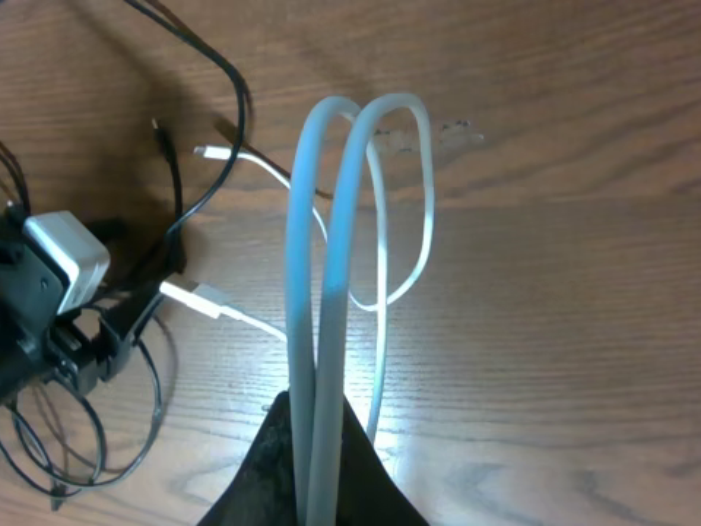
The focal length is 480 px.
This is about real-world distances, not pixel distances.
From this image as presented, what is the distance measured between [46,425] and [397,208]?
1.209 feet

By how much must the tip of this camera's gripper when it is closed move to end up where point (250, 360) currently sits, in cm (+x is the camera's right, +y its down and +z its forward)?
(-6.7, 4.1, 26.6)

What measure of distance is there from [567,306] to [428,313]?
0.087 meters

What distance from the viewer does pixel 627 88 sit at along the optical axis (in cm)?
29.5

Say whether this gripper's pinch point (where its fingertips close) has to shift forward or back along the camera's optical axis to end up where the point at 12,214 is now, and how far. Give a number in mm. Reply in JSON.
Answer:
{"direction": "forward", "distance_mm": 144}

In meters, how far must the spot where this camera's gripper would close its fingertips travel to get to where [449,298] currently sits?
0.248

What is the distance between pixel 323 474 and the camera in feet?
0.217

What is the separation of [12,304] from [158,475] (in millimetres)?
213

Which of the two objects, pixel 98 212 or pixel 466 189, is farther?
pixel 98 212

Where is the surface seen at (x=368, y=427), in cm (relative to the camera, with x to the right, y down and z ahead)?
(1.3, 12.1, 35.4)

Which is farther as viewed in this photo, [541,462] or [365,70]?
[541,462]

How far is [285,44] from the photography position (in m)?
0.317

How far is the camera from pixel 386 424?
1.157ft

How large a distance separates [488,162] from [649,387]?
0.577 ft

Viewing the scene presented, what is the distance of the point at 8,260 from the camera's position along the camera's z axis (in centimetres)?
24.1

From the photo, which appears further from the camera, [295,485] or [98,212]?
[98,212]

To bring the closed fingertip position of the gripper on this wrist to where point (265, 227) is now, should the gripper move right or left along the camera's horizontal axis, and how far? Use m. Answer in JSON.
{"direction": "left", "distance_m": 0.052}

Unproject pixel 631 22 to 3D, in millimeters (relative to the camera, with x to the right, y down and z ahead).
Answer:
(161, -138, 289)

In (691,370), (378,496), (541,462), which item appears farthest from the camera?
(541,462)

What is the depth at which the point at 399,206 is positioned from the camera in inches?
12.79

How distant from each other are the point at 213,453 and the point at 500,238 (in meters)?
0.277

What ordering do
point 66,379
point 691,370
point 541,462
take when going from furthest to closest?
1. point 541,462
2. point 691,370
3. point 66,379

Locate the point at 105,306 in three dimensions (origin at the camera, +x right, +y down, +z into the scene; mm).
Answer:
(-201, 35, 369)

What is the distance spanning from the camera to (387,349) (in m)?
0.342

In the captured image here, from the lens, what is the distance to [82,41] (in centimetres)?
33.7

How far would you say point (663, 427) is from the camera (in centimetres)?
32.4
